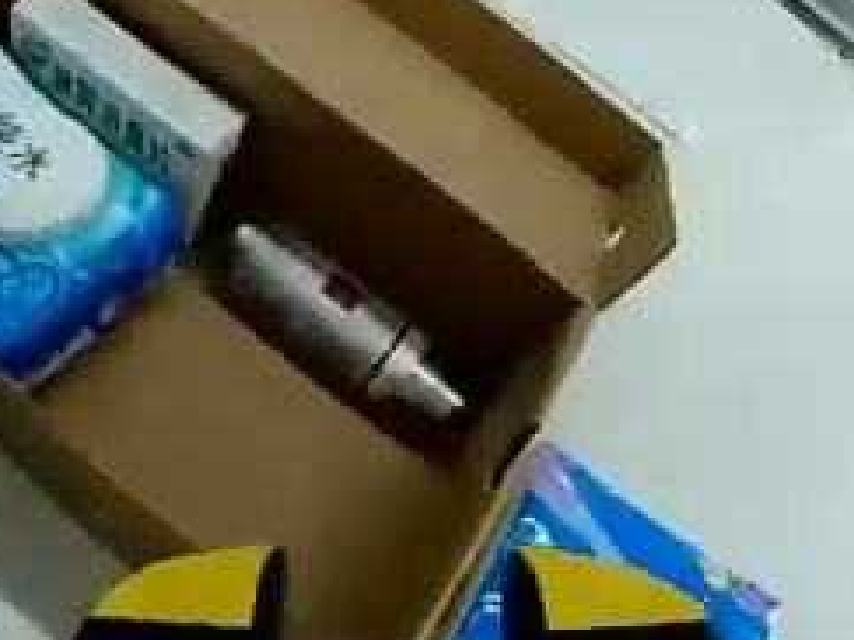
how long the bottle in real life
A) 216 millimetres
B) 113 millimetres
B)

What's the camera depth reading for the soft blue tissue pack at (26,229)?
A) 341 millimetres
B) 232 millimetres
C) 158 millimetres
B)

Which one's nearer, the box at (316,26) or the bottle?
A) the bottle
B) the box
A)

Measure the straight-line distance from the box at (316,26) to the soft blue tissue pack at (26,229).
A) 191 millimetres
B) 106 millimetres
A)

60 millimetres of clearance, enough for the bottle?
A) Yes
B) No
A)

